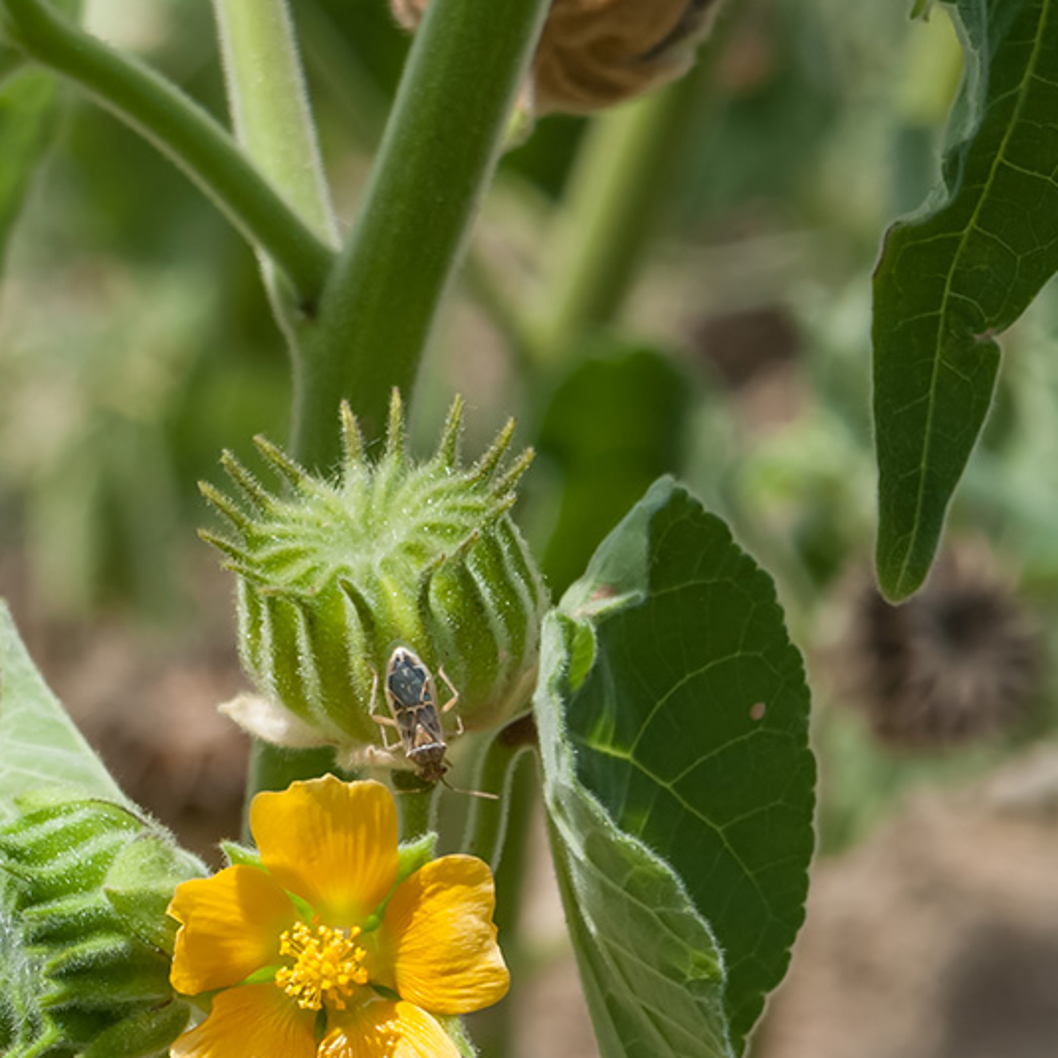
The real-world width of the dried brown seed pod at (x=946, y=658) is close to 0.021 meters.
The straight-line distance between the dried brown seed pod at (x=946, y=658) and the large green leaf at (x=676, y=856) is 0.181 meters.
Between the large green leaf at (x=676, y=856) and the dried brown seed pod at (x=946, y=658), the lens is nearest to the large green leaf.
